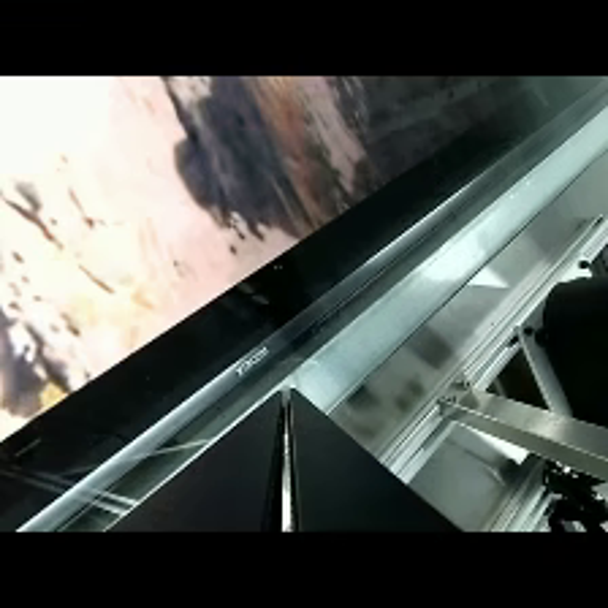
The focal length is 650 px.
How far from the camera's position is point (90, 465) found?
356 mm

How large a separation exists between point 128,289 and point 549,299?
0.39 metres

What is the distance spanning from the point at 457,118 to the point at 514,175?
89 millimetres

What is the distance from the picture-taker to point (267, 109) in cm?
44.7

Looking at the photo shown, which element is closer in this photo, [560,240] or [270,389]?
[270,389]

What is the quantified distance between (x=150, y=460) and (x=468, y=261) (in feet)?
1.06

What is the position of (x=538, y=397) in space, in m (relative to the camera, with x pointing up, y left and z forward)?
(-0.074, -0.226, 0.578)

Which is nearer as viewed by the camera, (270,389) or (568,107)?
(270,389)

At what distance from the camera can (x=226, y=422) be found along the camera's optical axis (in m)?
0.40

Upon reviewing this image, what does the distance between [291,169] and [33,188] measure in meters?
0.18

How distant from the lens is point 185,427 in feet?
1.29

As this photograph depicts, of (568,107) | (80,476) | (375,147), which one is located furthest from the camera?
(568,107)

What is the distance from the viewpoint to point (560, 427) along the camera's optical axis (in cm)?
40.2

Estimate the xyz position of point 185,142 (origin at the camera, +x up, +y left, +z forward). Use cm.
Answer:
(10.8, 6.1, 40.7)

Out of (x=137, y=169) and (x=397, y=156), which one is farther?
(x=397, y=156)

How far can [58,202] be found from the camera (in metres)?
0.35

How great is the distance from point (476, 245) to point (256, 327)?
0.24 meters

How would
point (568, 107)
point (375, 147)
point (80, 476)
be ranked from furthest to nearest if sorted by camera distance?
point (568, 107), point (375, 147), point (80, 476)

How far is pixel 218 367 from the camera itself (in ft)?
1.35

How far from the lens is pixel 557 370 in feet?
1.92

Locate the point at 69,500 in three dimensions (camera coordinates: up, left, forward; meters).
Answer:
(-0.099, 0.114, 0.346)

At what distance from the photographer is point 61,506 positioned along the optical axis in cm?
34.2

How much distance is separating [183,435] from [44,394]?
8.6 centimetres
